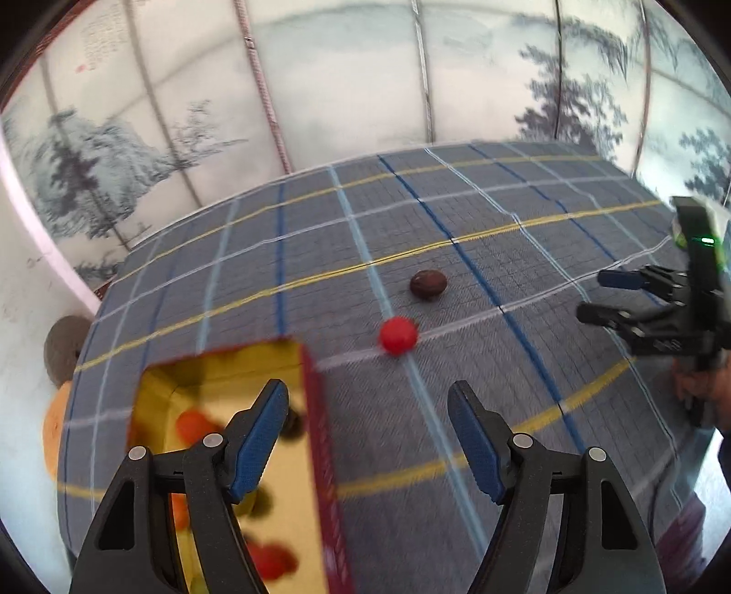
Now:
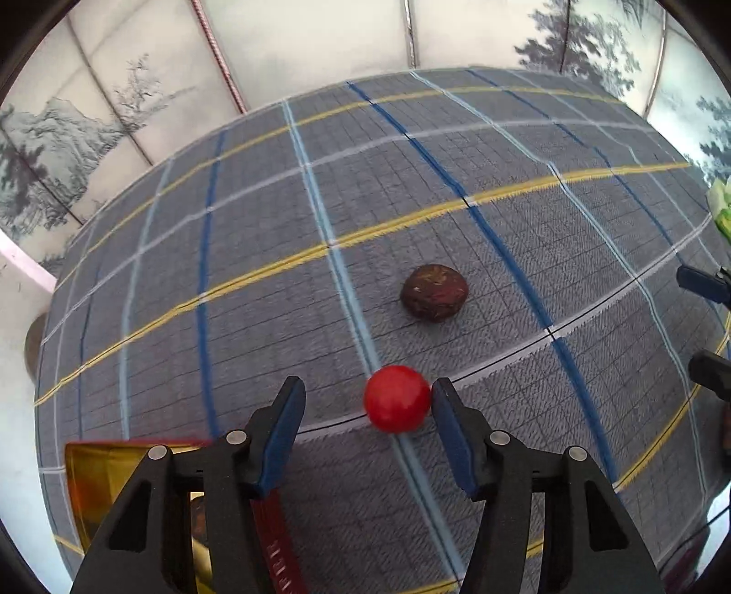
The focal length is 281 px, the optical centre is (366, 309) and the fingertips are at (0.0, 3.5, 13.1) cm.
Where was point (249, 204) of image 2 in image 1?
[312, 237]
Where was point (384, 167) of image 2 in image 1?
[402, 219]
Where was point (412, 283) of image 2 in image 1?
[416, 277]
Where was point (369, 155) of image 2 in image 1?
[393, 212]
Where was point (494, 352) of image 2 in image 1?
[464, 317]
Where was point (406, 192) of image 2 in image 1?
[415, 235]
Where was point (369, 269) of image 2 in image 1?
[392, 276]
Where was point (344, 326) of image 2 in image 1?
[375, 303]
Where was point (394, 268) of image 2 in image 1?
[407, 275]
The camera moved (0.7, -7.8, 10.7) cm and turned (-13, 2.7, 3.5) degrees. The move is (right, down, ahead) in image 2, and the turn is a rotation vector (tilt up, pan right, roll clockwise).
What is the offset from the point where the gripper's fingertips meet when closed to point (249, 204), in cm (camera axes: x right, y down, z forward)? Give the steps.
Match in image 1: (312, 237)
Lens distortion: too large to triangulate
Depth by eye ≈ 22.3 cm
Right of the camera ≈ -10.5 cm
Down from the camera ≈ -9.3 cm
Offset = (right, down, depth) - fingertips = (-10.5, -9.3, 22.3) - (0.0, 3.5, 13.1) = (-10.5, -12.8, 9.2) cm
Between the fingers? no
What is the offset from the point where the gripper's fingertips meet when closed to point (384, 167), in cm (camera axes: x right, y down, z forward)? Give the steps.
Match in image 1: (402, 219)
Lens distortion: too large to triangulate
Depth by eye ≈ 21.7 cm
Right of the camera ≈ 1.5 cm
Down from the camera ≈ -12.1 cm
Offset = (right, down, depth) - fingertips = (1.5, -12.1, 21.7) - (0.0, 3.5, 13.1) = (1.5, -15.6, 8.6) cm
Between the fingers? no
